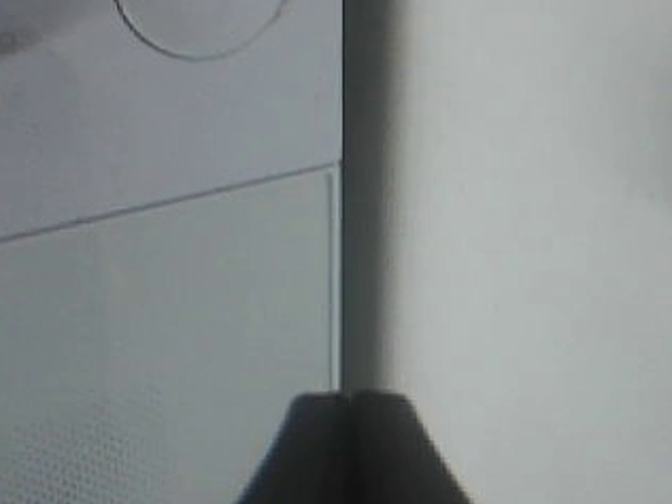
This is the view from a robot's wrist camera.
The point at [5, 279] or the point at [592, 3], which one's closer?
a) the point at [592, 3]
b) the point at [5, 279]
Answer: a
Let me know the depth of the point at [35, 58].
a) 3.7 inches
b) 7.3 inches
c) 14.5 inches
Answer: b
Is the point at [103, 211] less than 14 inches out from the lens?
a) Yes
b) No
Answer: a
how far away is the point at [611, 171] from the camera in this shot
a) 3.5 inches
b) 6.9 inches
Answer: b
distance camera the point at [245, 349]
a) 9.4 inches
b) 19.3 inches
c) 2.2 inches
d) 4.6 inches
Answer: a
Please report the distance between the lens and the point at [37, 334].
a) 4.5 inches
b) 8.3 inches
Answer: b
